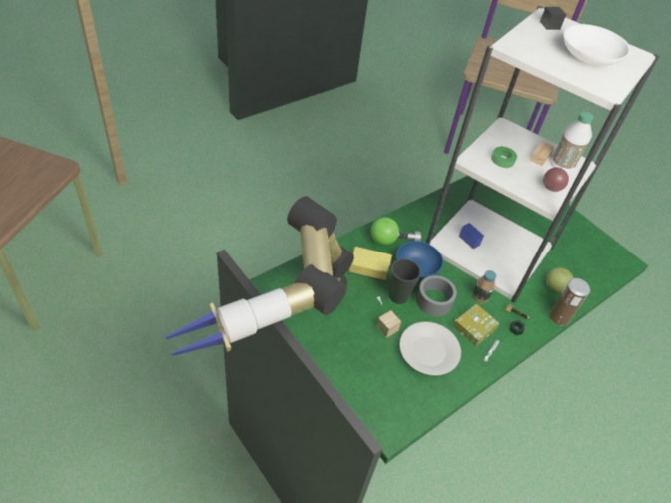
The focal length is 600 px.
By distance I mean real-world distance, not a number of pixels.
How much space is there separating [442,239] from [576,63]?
0.60m

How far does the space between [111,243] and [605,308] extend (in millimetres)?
2064

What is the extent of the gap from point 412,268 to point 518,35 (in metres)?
0.57

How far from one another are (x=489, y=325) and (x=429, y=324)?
0.478 feet

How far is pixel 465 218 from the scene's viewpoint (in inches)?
67.08

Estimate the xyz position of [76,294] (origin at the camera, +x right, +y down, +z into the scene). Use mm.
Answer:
(-966, 162, 2286)

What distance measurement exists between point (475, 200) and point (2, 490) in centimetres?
163.9

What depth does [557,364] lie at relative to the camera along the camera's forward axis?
2.29 metres

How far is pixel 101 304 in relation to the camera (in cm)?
226.7

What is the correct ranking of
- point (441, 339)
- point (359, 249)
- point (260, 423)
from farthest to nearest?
1. point (260, 423)
2. point (359, 249)
3. point (441, 339)

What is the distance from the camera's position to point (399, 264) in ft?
4.80

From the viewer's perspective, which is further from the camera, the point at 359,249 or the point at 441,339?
the point at 359,249

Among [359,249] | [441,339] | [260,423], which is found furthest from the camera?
[260,423]

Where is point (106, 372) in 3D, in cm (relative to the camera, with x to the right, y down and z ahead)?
(-78.2, 41.5, 208.7)

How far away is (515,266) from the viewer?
62.87 inches

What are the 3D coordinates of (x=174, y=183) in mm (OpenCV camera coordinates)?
(-724, -308, 2736)

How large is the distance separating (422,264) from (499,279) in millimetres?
204

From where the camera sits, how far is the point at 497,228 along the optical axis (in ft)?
5.54

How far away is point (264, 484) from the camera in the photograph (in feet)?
6.18

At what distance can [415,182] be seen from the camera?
114.56 inches

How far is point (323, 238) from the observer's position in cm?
117.0
